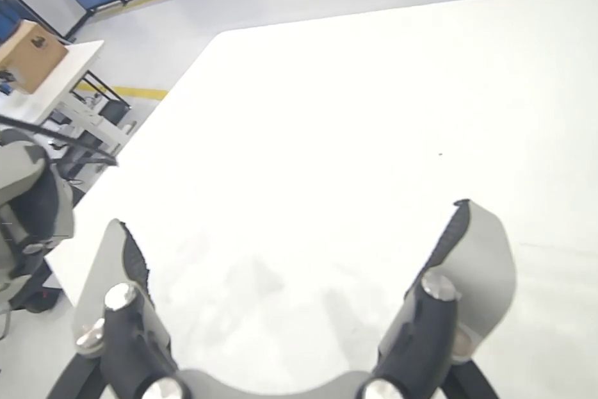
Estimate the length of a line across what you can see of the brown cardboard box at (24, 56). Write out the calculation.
Actual size: about 29.4 cm
Endpoints: (10, 73), (47, 31)
Apparent size = sqrt((47 - 10)^2 + (73 - 31)^2) = 56 px
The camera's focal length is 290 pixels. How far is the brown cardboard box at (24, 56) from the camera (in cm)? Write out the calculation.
Depth = focal length * actual size / apparent size = 290 * 29.4 / 56 = 152.2 cm
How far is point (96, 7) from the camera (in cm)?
404.7
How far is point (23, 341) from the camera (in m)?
1.559
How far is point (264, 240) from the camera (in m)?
0.324
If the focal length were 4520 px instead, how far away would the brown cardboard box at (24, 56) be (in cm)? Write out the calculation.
Depth = focal length * actual size / apparent size = 4520 * 29.4 / 56 = 2373.0 cm
